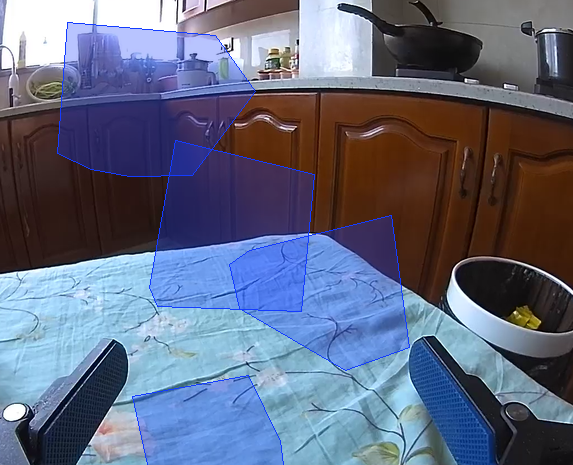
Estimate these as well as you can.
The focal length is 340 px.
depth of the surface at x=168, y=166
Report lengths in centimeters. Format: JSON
{"value_cm": 150}
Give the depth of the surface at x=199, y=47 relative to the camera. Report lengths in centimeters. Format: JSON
{"value_cm": 200}
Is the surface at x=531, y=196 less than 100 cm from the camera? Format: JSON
{"value": true}
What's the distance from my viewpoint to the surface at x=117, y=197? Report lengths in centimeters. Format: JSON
{"value_cm": 141}
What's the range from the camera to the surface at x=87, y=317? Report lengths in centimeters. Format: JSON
{"value_cm": 32}
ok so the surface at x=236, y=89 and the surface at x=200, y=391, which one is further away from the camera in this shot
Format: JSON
{"value": "surface at x=236, y=89"}
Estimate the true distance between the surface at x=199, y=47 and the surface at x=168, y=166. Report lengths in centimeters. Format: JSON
{"value_cm": 106}
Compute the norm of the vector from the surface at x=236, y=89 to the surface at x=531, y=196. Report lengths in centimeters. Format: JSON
{"value_cm": 93}
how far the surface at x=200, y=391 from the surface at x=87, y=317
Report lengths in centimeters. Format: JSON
{"value_cm": 17}
